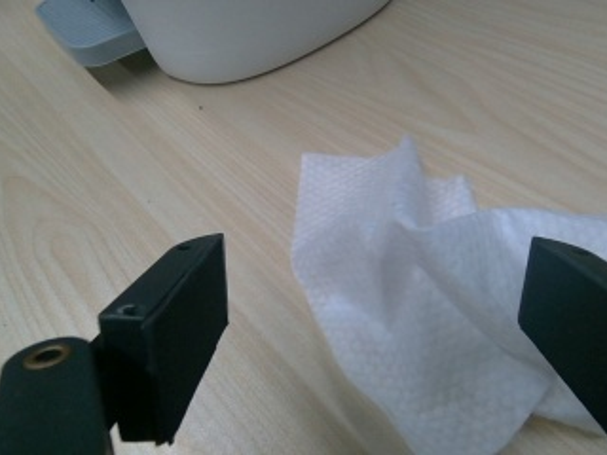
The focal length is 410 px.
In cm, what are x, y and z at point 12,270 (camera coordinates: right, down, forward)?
(-11.6, 1.7, 17.3)

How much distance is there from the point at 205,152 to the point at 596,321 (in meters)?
0.17

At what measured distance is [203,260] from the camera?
0.09 metres

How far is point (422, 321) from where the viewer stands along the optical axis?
128 millimetres

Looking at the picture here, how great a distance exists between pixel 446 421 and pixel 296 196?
10.2 centimetres

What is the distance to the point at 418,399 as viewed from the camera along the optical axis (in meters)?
0.12

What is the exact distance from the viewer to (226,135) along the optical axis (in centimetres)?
20.3

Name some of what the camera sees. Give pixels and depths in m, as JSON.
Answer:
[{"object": "towel", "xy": [425, 285], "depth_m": 0.128}]

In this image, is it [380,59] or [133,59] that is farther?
[133,59]

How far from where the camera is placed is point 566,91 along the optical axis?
0.628ft

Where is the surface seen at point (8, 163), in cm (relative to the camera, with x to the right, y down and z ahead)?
(-14.3, -3.1, 21.0)

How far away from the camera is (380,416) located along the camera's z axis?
0.405ft

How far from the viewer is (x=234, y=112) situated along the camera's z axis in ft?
0.69

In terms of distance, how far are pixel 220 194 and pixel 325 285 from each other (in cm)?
6.5

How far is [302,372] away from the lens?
13.4 centimetres

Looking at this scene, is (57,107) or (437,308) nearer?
(437,308)

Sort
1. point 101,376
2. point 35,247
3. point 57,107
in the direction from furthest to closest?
point 57,107 → point 35,247 → point 101,376
